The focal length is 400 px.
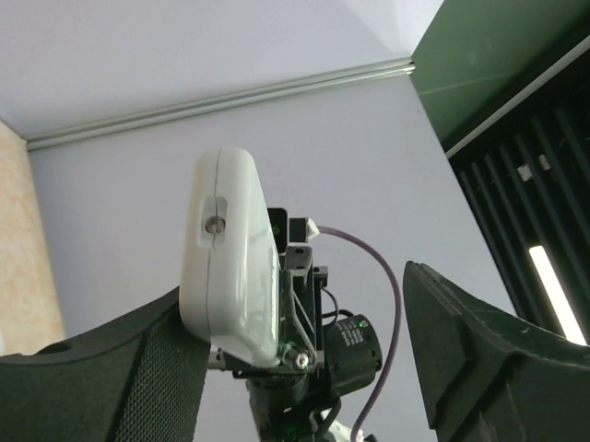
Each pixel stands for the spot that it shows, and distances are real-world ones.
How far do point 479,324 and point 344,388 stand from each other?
0.986ft

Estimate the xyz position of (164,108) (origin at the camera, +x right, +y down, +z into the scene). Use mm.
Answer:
(-300, -261, 935)

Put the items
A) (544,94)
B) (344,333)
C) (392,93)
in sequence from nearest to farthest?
(344,333) < (392,93) < (544,94)

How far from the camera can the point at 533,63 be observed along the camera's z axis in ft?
6.09

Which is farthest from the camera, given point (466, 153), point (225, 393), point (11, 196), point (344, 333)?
point (466, 153)

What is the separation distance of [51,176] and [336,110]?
0.67 m

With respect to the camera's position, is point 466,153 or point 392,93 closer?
point 392,93

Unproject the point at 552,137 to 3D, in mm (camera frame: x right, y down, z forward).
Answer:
(1360, -441, 2014)

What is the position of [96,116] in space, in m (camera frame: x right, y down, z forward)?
(-0.433, -0.229, 0.890)

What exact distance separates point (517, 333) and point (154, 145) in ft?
3.12

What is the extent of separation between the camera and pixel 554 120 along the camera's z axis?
2.04 m

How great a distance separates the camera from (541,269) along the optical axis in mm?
2250

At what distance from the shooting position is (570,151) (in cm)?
198.5

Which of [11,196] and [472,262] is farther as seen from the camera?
[472,262]

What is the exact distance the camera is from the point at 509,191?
2.39m

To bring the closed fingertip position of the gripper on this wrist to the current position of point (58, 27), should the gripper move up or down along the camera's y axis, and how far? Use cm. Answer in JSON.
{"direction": "up", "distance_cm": 32.2}

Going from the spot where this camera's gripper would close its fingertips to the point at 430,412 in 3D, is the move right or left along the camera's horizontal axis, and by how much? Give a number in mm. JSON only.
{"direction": "right", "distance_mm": 31}

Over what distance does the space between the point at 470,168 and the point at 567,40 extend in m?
1.10

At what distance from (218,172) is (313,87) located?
95.6cm

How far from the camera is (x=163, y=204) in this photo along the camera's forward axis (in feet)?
2.97

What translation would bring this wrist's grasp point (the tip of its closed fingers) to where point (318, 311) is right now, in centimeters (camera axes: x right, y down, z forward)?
(1.0, 5.1, 16.1)

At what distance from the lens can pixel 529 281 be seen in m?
2.38

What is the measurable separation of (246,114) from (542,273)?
6.888 feet

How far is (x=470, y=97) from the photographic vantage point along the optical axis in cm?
204.5

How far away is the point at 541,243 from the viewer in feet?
7.24

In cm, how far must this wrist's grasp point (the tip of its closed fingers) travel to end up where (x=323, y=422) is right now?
28.7
